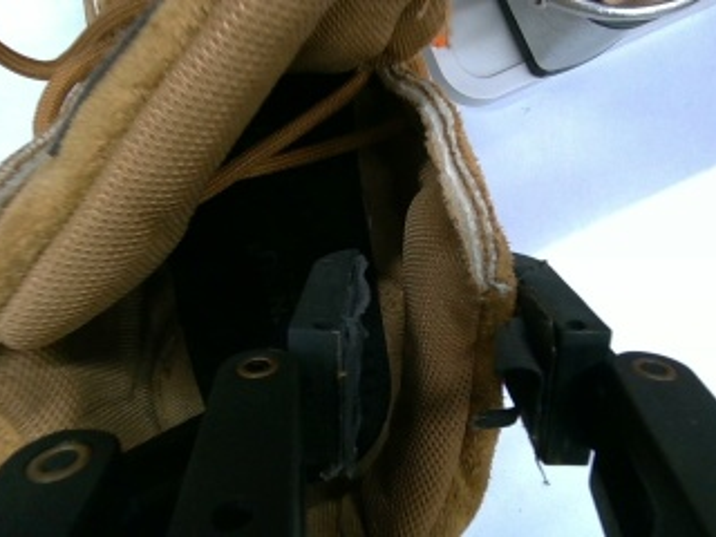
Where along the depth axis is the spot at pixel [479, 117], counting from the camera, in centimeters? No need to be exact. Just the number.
22
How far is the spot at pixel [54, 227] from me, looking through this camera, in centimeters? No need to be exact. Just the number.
7
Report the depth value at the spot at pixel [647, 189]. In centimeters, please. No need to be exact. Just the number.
23
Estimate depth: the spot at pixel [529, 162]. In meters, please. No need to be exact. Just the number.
0.23
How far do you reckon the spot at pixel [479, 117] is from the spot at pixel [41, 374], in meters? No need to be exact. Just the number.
0.20
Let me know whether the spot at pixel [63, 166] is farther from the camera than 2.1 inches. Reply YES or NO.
YES
